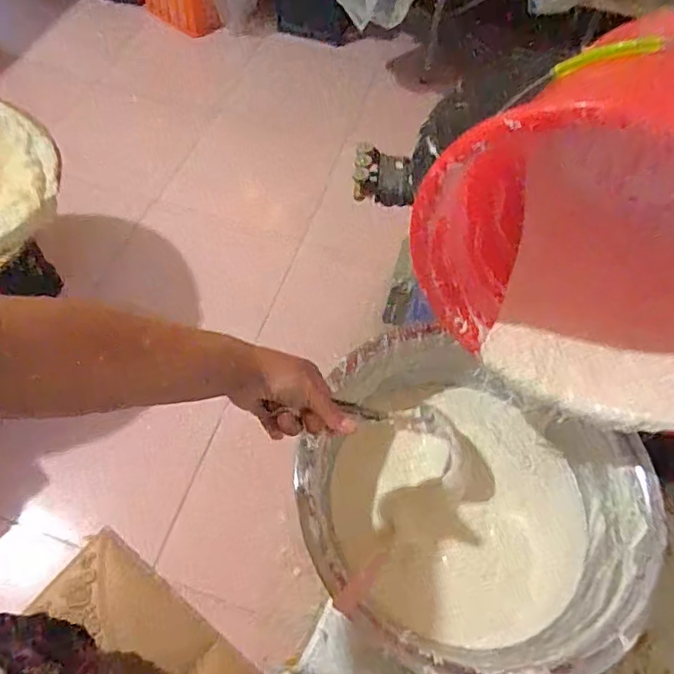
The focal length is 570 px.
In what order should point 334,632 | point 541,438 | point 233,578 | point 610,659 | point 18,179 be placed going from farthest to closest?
1. point 233,578
2. point 18,179
3. point 541,438
4. point 334,632
5. point 610,659

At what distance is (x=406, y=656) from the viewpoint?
22.67 inches

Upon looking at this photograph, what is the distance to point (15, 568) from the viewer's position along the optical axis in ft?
3.96

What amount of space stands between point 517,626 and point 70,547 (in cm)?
98.2

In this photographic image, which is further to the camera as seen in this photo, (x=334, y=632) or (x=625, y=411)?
(x=334, y=632)

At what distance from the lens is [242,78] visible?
2.13 m

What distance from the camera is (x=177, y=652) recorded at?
1.16 meters

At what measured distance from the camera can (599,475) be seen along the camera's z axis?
751 millimetres

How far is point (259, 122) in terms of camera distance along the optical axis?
2206 mm

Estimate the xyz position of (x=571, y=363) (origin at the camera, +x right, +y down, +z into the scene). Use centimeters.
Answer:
(26.5, 2.9, 65.3)

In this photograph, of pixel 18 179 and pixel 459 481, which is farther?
pixel 18 179

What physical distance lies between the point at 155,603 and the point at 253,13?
1.91 m

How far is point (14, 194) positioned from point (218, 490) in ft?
2.62

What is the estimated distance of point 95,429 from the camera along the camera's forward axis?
1.39 m

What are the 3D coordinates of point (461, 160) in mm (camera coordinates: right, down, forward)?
(108, -155, 491)

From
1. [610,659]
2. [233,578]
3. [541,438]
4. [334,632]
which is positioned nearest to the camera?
[610,659]

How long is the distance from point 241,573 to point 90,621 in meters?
0.31

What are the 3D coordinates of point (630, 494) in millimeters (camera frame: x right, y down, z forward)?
(349, 186, 700)

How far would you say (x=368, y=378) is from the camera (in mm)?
750

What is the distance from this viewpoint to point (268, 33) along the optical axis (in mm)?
2107

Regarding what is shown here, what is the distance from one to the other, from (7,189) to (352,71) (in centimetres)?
153.5

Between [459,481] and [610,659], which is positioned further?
[459,481]

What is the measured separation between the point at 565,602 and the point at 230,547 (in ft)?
2.67
